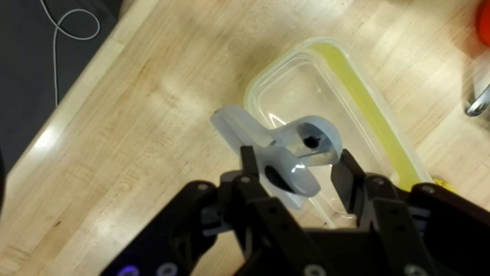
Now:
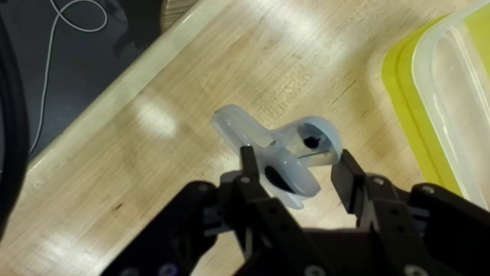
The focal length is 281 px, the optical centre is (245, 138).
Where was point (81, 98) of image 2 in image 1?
hidden
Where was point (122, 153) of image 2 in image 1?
[52, 186]
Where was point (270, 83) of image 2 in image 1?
[158, 121]
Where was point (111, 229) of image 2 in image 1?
[56, 240]
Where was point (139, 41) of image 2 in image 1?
hidden
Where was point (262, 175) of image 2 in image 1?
moved
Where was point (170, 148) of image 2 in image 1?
[88, 179]
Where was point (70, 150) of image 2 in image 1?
[15, 187]
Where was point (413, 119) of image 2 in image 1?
hidden
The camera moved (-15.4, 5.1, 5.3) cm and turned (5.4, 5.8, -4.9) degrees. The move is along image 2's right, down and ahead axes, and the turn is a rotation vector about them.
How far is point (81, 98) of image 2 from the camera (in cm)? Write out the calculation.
In image 1: hidden, so can't triangulate
Estimated depth: about 116.8 cm
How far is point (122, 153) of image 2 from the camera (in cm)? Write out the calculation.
In image 1: (52, 186)
Lens distortion: small
Corrected for the turn = (52, 186) rotated by (-5.4, -5.8, 4.9) degrees = (-3, 199)
Shift in x = -3 - 122 = -125 px
Pixels from centre = -3 - 245 = -248 px
Depth = (focal length * move right - pixels from centre * move ahead) / shift = (281 * (-15.4) - (-248) * 5.3) / (-125) = (-4327.4 - (-1314.4)) / (-125) = -3013 / (-125) = 24.1 cm
